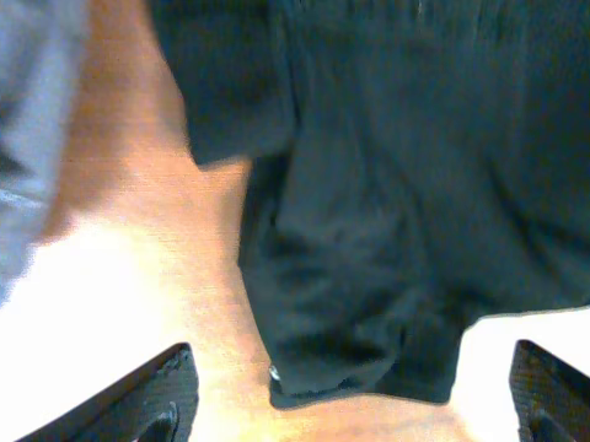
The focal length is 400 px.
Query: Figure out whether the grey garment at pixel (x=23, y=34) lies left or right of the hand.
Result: left
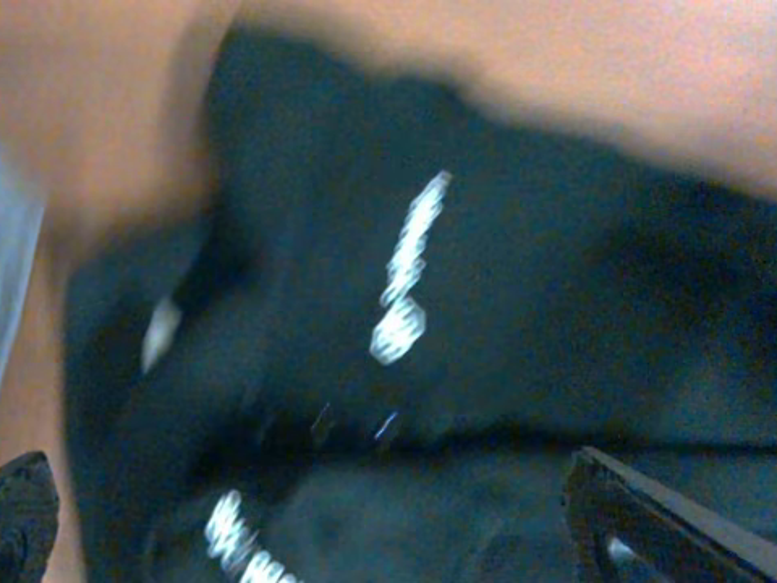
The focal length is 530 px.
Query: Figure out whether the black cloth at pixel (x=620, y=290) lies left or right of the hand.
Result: right
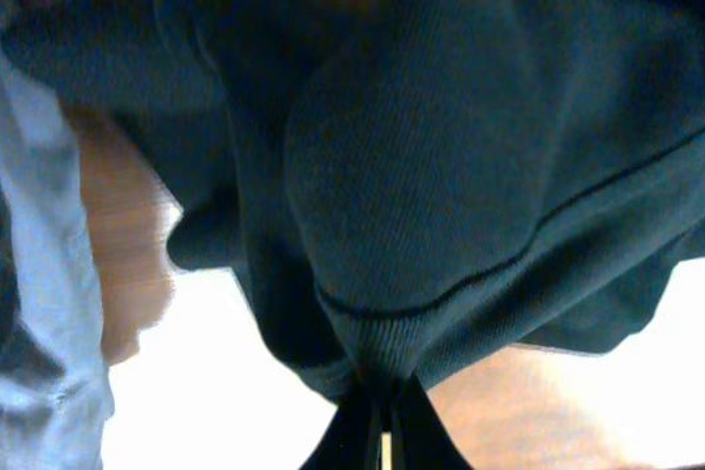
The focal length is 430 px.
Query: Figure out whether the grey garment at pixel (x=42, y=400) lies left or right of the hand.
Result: left
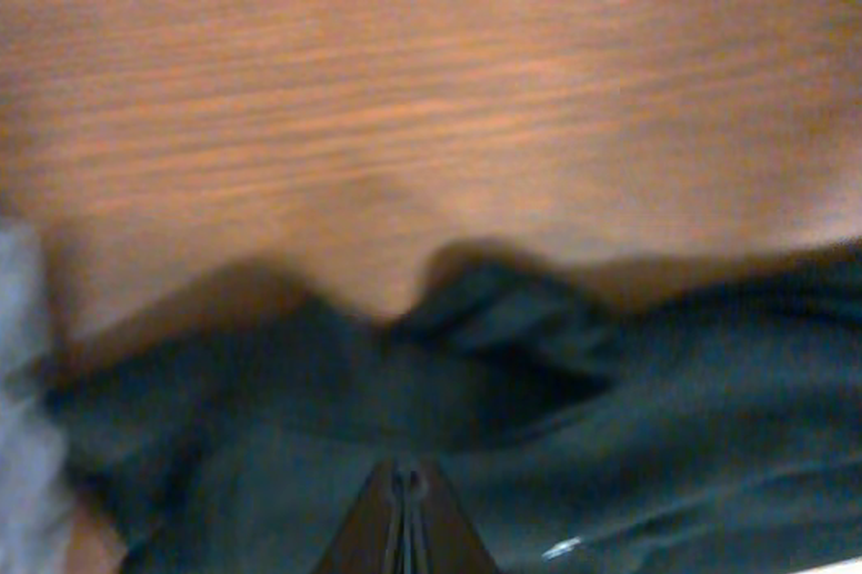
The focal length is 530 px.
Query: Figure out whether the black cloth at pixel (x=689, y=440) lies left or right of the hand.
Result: right
